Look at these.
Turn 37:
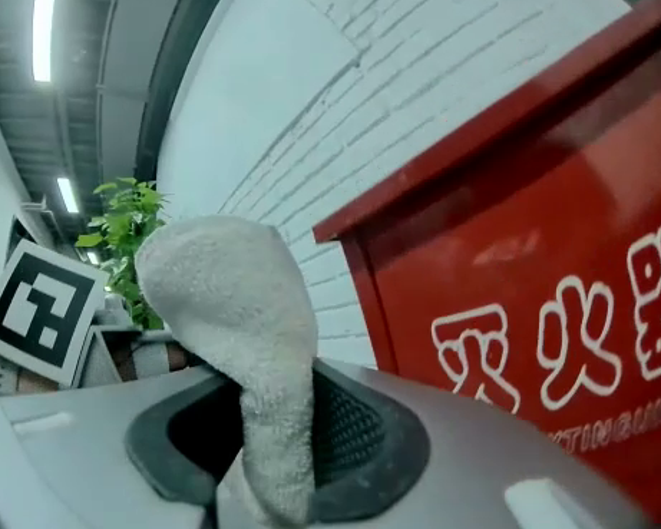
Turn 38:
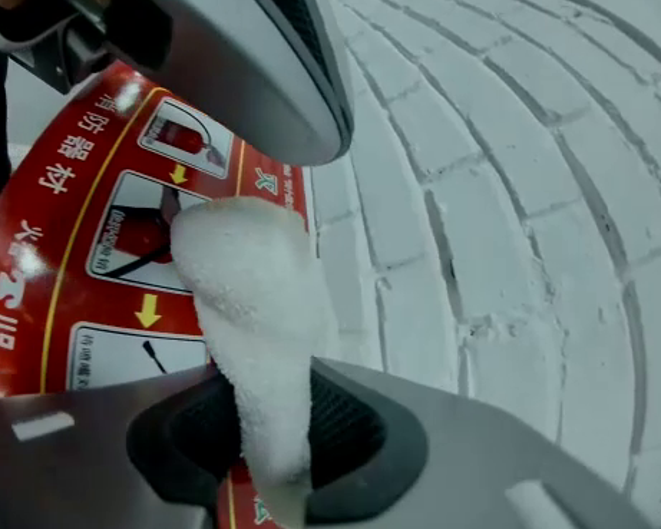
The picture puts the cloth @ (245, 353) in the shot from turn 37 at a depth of 8.2 cm.
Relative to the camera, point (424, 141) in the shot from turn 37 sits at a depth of 33.6 cm.
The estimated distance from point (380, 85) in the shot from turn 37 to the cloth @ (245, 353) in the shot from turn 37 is 51.1 cm.
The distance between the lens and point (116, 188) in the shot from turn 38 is 7.2 cm.
